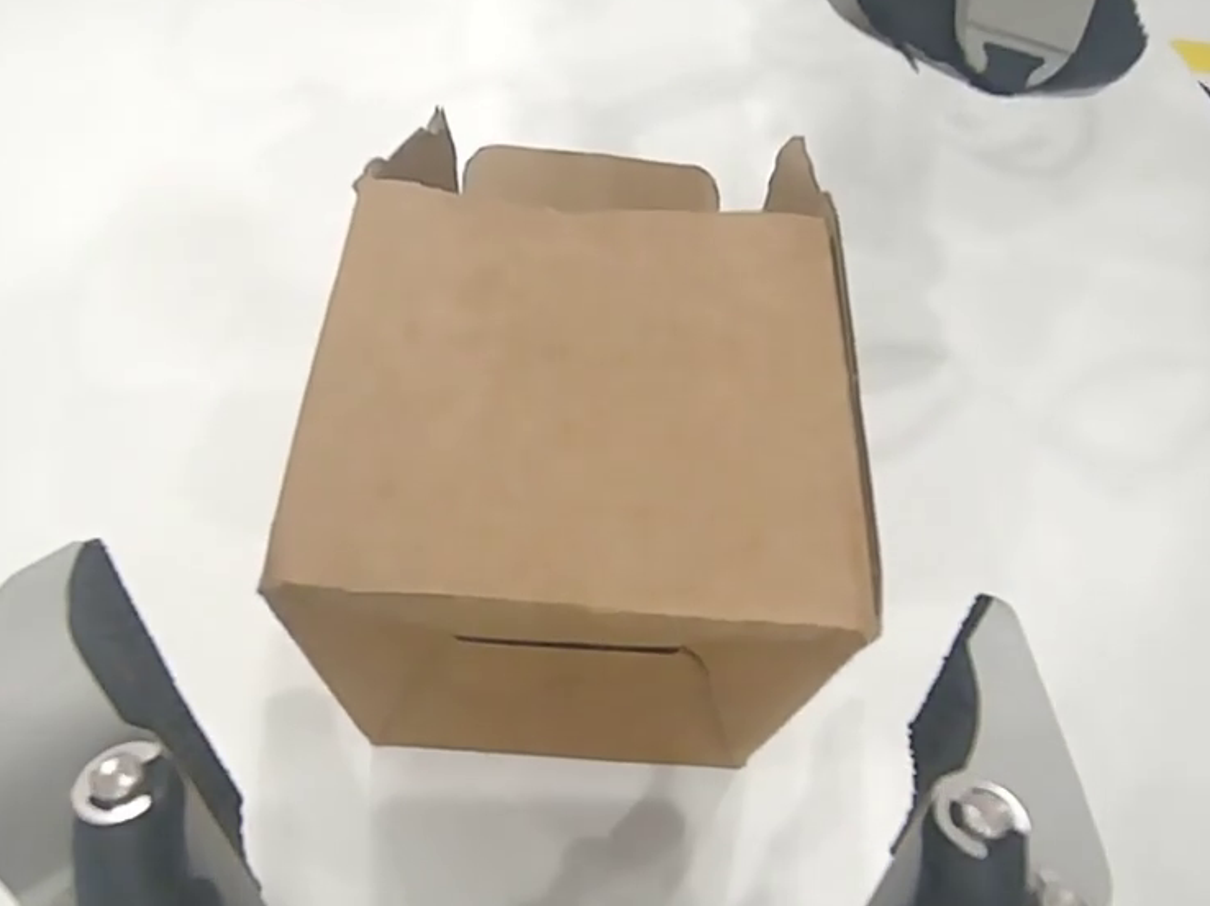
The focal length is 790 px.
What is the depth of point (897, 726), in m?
0.175
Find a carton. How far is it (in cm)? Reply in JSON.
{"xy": [577, 426], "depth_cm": 9.9}
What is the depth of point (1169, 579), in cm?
19.5
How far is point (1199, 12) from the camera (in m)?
1.379
